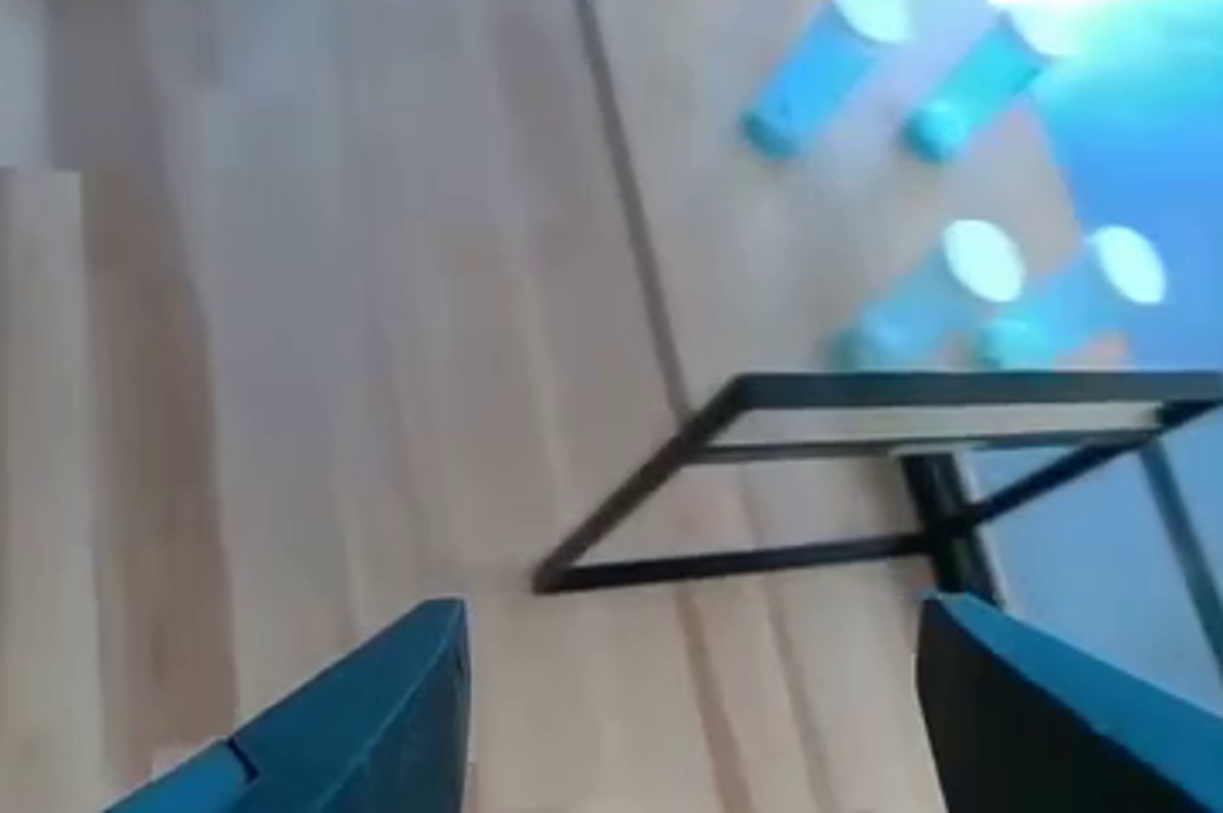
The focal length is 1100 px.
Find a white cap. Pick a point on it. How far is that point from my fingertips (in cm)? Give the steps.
Where the fingertips would meet: at (715, 636), depth ≈ 10.9 cm
White cap: at (980, 252), depth ≈ 30.8 cm
Ahead = object depth - fingertip depth = 30.8 - 10.9 = 19.9 cm
Right of the fingertips ≈ 9.4 cm
Down from the fingertips ≈ -7.4 cm
Total distance = √(ahead² + right² + down²) = √(19.9² + 9.4² + (-7.4)²) = 23.2 cm
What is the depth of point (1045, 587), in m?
1.71
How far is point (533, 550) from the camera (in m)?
0.45
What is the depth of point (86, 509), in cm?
38.5
